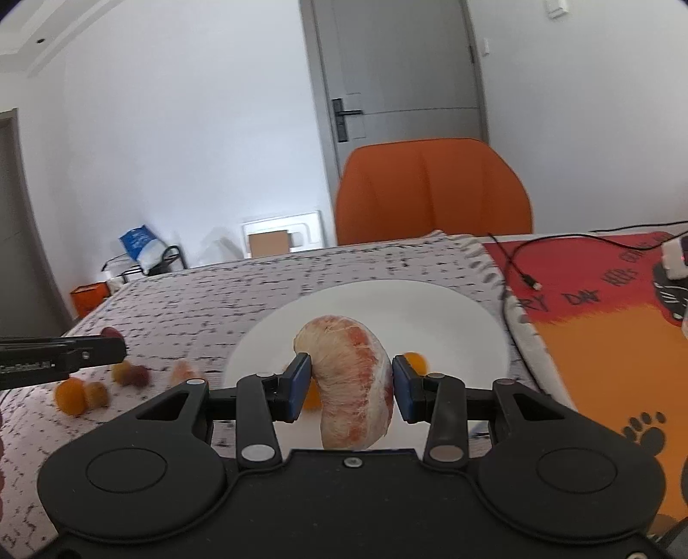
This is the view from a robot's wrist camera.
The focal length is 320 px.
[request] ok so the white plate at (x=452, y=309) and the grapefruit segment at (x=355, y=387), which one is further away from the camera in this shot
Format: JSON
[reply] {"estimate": "white plate"}
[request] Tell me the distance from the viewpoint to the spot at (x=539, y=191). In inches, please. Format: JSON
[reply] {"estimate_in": 42.5}
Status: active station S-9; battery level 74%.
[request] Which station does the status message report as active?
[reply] The status message reports that the active station is S-9.
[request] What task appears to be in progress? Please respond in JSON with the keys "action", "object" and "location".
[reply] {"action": "holding with gripper", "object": "peeled citrus segment", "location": "over a plate"}
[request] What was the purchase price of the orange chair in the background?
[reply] The price of the chair cannot be determined from the photo.
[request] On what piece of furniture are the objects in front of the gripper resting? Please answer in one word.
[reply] Table
